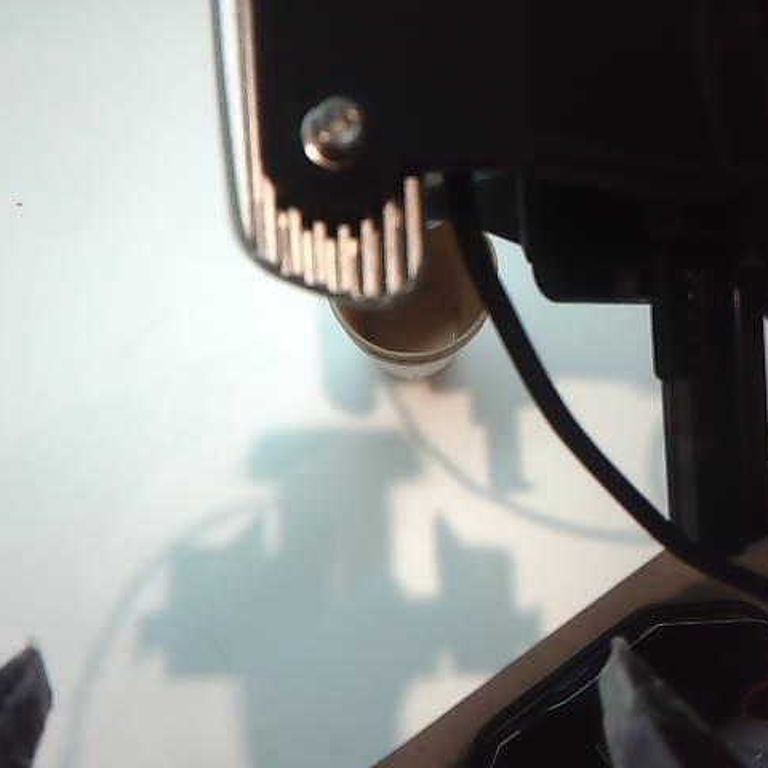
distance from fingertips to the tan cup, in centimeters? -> roughly 31.9 centimeters
